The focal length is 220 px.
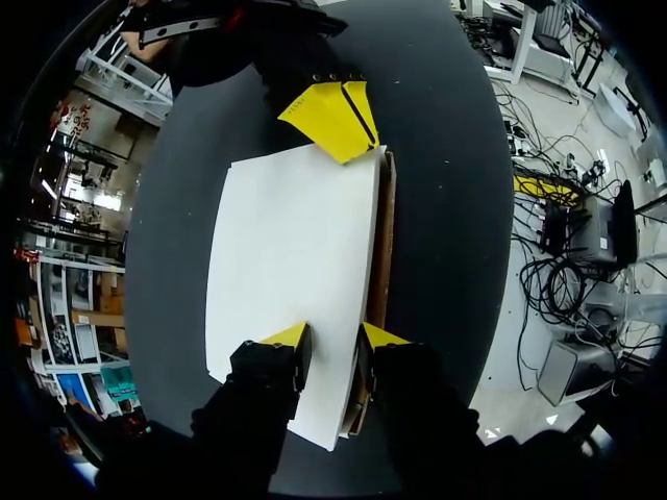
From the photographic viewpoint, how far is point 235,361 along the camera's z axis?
6.8 cm

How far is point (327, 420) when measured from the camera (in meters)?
0.097

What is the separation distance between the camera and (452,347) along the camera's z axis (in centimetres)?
13.0

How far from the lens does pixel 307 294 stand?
0.360 ft

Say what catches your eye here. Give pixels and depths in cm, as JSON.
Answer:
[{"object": "lid", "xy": [293, 251], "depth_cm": 11.7}]

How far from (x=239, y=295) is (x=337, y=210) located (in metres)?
0.083

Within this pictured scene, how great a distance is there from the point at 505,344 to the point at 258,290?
0.918 m

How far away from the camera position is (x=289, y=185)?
0.416 feet

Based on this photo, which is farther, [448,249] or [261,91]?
[261,91]

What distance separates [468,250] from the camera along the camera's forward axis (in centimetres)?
13.6

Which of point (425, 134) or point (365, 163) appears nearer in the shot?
point (365, 163)

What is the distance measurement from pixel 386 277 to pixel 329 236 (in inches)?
2.24

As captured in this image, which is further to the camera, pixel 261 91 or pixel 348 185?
pixel 261 91

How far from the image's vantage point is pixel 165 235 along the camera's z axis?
272 mm

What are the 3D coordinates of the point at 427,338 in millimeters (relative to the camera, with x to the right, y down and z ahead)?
(66, 67, 138)

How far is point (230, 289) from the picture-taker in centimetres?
13.5

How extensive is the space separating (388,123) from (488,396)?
111.0 centimetres

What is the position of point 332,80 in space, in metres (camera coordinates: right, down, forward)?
(-0.001, -0.069, 0.074)
